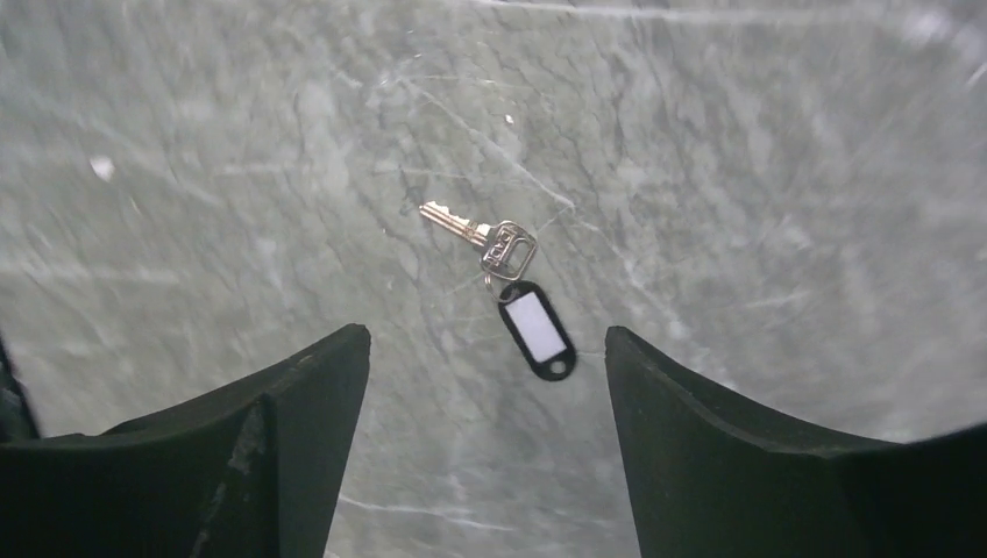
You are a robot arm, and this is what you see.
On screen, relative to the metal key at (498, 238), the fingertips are lower.
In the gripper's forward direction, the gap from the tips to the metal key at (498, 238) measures 74 mm.
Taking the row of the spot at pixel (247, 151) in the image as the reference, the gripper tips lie below it.
